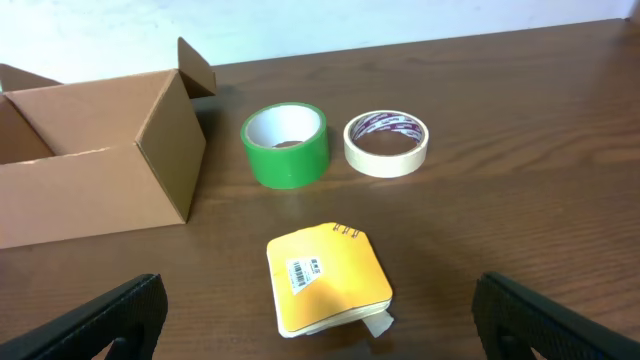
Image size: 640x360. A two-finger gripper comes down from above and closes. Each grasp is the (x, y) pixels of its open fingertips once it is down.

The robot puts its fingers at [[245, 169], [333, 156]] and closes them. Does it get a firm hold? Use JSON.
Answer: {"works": true}

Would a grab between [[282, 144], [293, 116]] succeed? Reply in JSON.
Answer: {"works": true}

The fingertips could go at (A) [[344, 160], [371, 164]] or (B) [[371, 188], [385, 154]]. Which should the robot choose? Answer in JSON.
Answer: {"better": "B", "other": "finger_hits_object"}

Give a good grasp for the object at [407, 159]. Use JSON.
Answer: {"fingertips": [[405, 146], [438, 150]]}

